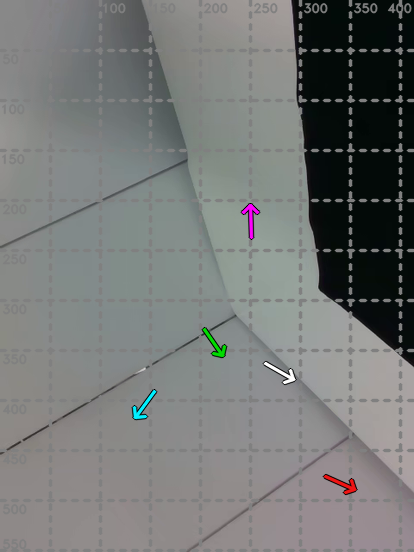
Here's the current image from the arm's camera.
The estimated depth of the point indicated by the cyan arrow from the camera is 1017 millimeters.
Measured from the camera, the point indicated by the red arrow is 865 millimeters away.
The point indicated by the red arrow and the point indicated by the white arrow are 232 millimeters apart.
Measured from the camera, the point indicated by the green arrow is 1098 millimeters away.
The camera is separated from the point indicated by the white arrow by 1033 millimeters.
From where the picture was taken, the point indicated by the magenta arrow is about 808 millimeters away.
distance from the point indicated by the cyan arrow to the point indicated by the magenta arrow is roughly 484 millimeters
